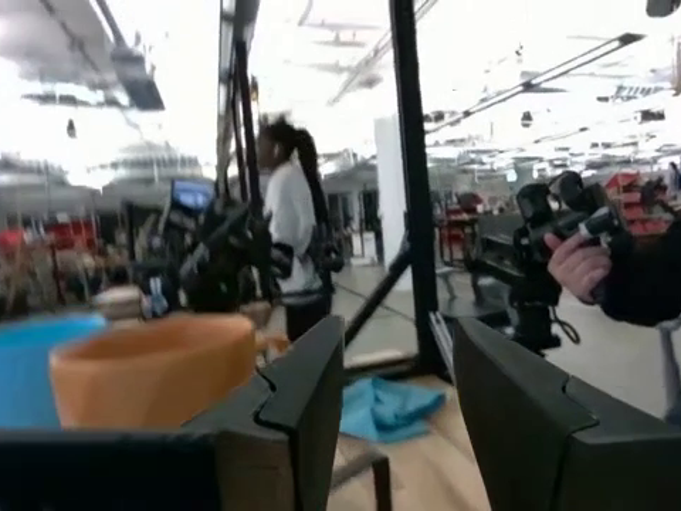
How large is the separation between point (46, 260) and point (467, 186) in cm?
491.9

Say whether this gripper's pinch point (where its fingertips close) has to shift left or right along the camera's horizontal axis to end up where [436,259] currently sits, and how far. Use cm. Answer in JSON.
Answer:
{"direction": "right", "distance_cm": 15.9}

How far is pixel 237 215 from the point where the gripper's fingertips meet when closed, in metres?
0.527

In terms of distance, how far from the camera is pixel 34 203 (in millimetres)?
5219

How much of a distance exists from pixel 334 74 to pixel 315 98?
1.197 ft

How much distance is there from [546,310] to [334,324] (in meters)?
0.920

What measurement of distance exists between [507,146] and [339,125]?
2.064 meters

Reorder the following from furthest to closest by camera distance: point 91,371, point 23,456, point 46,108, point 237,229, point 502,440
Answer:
point 46,108 → point 237,229 → point 91,371 → point 502,440 → point 23,456

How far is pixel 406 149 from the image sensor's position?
31.88 inches

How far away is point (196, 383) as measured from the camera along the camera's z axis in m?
0.192

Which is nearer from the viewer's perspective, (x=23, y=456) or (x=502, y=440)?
(x=23, y=456)

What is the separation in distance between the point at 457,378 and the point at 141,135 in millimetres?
5948

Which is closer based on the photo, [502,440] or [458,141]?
[502,440]

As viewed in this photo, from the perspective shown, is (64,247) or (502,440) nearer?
(502,440)

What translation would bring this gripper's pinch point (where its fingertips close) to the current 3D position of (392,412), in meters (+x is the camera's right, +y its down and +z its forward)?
(0.057, 0.199, 0.528)

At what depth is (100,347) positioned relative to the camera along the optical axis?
22.4 cm

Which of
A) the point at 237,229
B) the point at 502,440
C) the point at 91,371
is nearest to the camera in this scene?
the point at 502,440

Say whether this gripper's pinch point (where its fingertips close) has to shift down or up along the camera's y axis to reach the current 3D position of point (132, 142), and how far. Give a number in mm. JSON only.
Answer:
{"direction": "up", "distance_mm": 1310}

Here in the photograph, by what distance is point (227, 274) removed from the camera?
67.7 centimetres

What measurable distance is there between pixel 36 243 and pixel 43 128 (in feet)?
4.172

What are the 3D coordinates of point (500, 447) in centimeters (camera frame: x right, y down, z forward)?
(2.8, 3.3, 7.8)

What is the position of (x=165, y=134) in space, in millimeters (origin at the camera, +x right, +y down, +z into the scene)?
(-2028, -1409, 5449)

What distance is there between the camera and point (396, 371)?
82.7cm

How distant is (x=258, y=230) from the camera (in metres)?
0.634

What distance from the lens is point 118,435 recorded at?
3.6cm

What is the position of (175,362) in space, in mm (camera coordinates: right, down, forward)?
(-66, 43, 188)

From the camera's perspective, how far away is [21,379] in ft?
0.894
